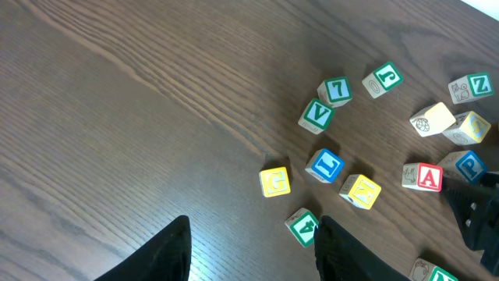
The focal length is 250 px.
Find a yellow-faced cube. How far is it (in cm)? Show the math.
Pixel: (274, 182)
Opposite edges: (261, 184), (288, 179)
Size in pixels = √((288 - 261)² + (184 - 179)²) = 27 px
True size ≈ 3.1 cm
Distance = focal length · true size / size in pixels = 250 · 3.1 / 27 = 28.7 cm
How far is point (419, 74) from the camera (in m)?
0.348
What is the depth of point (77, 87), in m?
0.328
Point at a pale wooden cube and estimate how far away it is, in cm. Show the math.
Pixel: (472, 88)
Opposite edges: (467, 76), (475, 100)
Size in pixels = √((475 - 467)² + (100 - 76)²) = 25 px
True size ≈ 3.2 cm
Distance = focal length · true size / size in pixels = 250 · 3.2 / 25 = 32.0 cm
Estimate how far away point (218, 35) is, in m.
0.346
